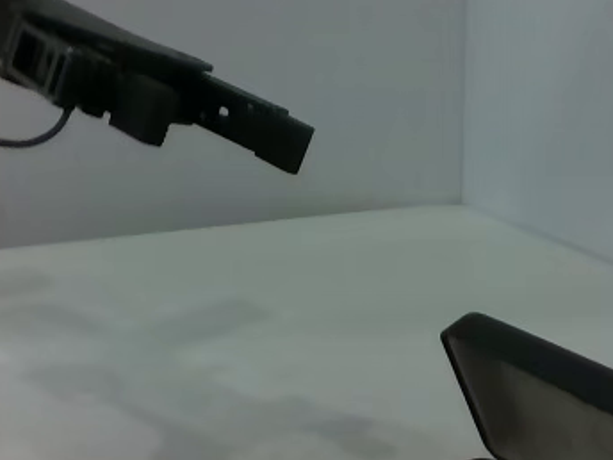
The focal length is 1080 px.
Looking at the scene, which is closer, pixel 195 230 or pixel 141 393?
pixel 141 393

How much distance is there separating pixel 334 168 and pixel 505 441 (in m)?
0.547

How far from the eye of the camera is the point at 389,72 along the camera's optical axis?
93.8 centimetres

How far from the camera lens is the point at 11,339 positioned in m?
0.644

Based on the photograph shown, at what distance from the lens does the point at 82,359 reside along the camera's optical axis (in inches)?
24.10

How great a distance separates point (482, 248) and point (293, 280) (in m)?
0.171

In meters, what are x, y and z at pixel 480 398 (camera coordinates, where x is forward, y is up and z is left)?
(0.413, -0.065, -0.067)

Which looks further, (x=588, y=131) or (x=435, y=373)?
(x=588, y=131)

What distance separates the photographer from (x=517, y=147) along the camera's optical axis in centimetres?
88.2

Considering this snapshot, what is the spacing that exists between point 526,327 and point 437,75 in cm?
35.0

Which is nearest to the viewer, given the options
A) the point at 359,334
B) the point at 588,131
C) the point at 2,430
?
the point at 2,430

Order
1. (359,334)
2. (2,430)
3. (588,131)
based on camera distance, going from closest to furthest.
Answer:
(2,430)
(359,334)
(588,131)

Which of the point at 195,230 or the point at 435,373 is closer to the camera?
the point at 435,373

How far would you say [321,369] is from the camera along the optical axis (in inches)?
23.48

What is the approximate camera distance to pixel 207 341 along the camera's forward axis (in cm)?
63.7

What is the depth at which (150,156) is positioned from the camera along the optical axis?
89.0 cm

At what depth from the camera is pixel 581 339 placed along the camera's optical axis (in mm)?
644

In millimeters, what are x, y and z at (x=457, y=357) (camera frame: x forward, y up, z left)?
(410, -49, -57)

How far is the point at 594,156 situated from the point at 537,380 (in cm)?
45.7

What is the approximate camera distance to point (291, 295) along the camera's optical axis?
724mm

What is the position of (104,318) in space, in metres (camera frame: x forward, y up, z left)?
(0.679, -0.055, 0.127)

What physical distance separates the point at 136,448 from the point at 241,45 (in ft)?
1.514

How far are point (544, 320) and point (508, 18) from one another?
0.301 meters
